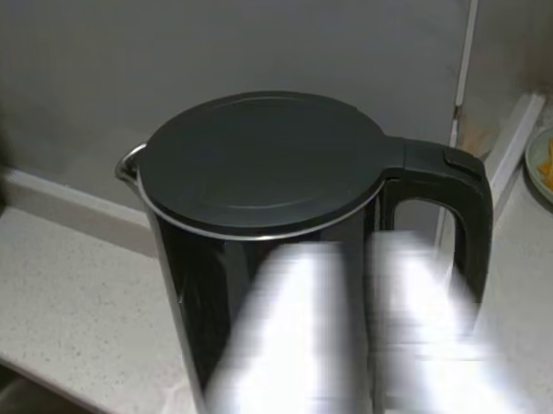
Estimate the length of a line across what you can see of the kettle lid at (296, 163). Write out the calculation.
Physical span ≈ 13.4 cm
Edge pixels: (138, 163), (399, 163)
Span in the image = 399 - 138 = 261 px
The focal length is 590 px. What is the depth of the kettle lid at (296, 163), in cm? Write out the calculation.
Distance from the camera = focal length · physical span / span in the image = 590 · 13.4 / 261 = 30.3 cm
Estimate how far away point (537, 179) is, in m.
0.62
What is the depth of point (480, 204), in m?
0.30
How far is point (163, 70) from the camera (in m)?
0.44
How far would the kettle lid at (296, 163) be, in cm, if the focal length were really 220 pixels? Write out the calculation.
Distance from the camera = focal length · physical span / span in the image = 220 · 13.4 / 261 = 11.3 cm
